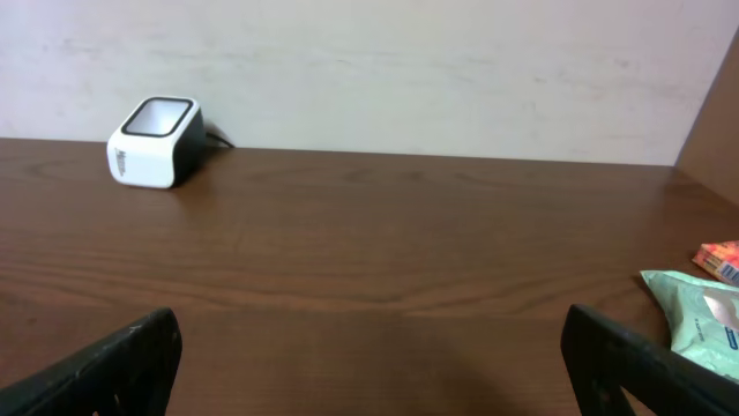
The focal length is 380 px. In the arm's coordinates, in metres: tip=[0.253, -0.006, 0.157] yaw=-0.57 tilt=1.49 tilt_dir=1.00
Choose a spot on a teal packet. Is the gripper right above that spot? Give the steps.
Teal packet: at (699, 302)
Going straight down, the gripper lands: below the picture
Offset right in the picture ≈ 0.279 m
Offset up in the picture ≈ 0.168 m
Picture right, in the arm's axes = (cos(yaw), sin(yaw)) = (cos(-0.57), sin(-0.57)) = (0.842, -0.540)
Picture up, in the arm's axes = (-sin(yaw), cos(yaw)) = (0.540, 0.842)
Move = offset right × picture right + offset up × picture up = 0.279 × (0.842, -0.540) + 0.168 × (0.540, 0.842) = (0.326, -0.009) m
New position = tip + move = (0.253, -0.006) + (0.326, -0.009) = (0.579, -0.015) m
Length of the move = √(0.326² + (-0.009)²) = 0.326 m
Lined up (within 0.02 m)? 0.326 ≥ 0.02, so no
